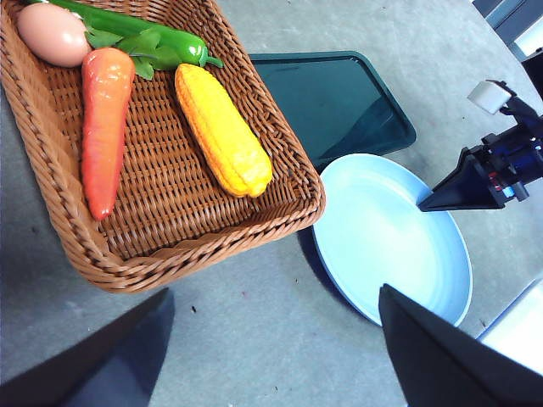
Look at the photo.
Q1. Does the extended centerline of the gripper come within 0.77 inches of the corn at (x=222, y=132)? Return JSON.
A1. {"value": false}

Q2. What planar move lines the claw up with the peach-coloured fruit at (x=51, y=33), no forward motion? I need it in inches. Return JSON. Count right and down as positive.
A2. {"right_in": -6.9, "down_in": -3.5}

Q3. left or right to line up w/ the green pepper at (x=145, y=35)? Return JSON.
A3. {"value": "left"}

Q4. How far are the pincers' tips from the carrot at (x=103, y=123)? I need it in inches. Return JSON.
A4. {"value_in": 8.8}

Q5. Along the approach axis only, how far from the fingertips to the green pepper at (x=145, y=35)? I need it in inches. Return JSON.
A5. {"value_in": 10.2}

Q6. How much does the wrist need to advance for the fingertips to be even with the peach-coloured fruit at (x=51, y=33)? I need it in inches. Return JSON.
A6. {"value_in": 8.6}

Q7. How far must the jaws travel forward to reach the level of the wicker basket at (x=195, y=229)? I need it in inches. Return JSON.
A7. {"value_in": 7.0}

